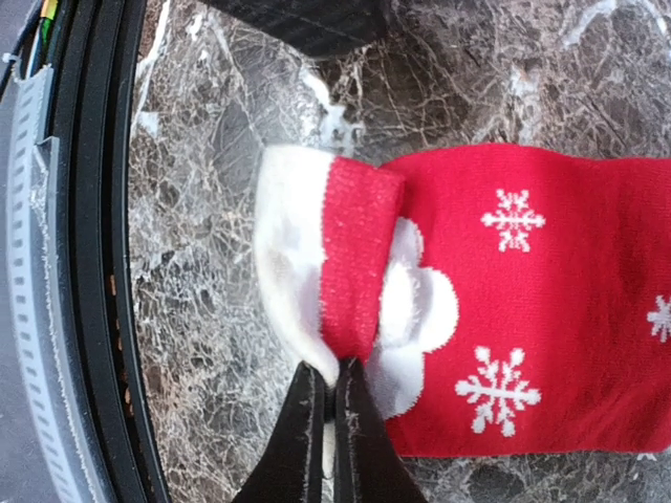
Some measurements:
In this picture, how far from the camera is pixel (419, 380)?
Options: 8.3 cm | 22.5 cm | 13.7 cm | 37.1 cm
8.3 cm
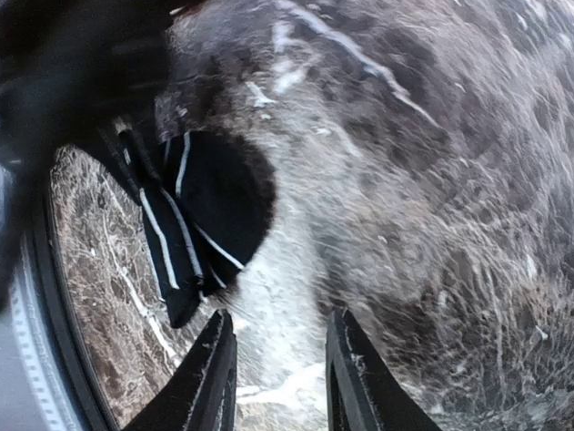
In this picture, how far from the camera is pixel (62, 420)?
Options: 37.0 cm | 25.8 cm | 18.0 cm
18.0 cm
